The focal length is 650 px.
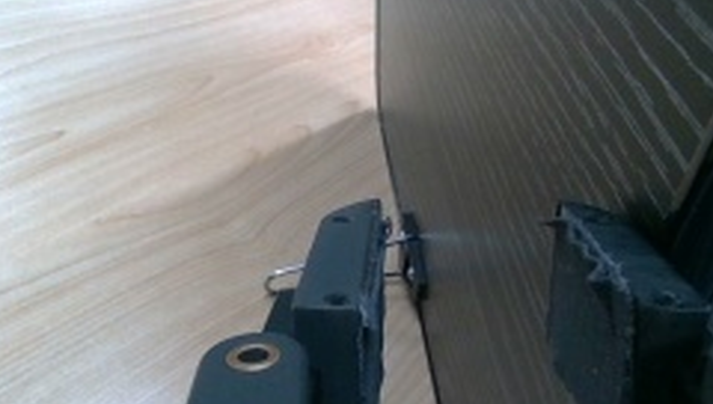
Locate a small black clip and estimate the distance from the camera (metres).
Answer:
(414,259), 0.301 metres

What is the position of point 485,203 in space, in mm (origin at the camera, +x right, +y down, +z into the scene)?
(39, 1, 190)

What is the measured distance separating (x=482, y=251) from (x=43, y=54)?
0.284 m

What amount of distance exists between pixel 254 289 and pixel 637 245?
228 mm

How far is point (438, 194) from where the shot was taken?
0.256m

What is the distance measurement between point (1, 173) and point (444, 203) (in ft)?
0.649

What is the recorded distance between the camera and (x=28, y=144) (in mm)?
315

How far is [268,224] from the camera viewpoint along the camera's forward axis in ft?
1.064

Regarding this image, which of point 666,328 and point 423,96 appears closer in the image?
point 666,328

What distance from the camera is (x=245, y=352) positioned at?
0.074 metres

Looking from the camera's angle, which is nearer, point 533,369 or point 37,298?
point 533,369

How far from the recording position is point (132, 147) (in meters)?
0.335

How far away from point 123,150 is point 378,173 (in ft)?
0.449

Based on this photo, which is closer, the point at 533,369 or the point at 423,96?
the point at 533,369

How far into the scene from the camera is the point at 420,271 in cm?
29.2

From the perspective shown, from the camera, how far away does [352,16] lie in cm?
50.9

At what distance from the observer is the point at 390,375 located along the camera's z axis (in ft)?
0.914

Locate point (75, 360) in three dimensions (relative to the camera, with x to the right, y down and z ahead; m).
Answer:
(-0.104, 0.060, 0.244)
